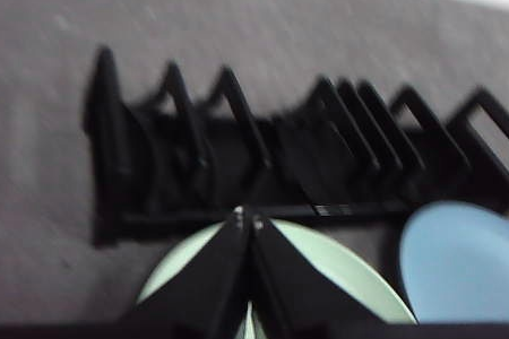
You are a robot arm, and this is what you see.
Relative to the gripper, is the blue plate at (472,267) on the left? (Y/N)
N
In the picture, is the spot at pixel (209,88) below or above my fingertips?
above
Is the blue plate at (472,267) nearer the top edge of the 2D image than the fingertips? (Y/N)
N
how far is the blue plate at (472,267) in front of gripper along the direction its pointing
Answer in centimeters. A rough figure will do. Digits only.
26
